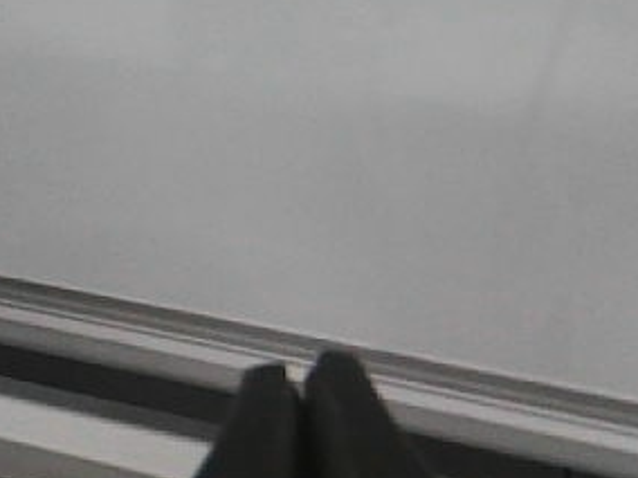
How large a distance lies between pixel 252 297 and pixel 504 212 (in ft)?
0.287

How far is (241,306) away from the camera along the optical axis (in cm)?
34.9

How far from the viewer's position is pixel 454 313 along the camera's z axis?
32.0 centimetres

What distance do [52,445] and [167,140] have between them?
0.309 ft

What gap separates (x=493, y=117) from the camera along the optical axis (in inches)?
11.32

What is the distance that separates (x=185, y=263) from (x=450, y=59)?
0.115m

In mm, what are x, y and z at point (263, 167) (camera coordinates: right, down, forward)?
(-16, -21, 320)

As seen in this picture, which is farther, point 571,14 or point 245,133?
point 245,133

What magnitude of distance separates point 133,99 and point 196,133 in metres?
0.021

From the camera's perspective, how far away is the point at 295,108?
305 millimetres

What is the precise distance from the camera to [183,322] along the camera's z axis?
1.025 ft

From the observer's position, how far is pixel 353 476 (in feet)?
0.295

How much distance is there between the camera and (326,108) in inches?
11.88

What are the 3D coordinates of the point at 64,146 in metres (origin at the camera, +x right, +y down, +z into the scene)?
(-0.079, -0.029, 0.341)

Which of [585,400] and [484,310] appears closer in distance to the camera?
[585,400]

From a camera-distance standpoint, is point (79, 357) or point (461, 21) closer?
point (461, 21)

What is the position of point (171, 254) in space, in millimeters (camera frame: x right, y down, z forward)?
(-47, 5, 349)

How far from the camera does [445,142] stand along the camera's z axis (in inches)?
11.66

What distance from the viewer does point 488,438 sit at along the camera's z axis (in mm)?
285

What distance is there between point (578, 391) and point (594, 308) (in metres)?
0.040

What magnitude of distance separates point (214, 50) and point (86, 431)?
0.376ft
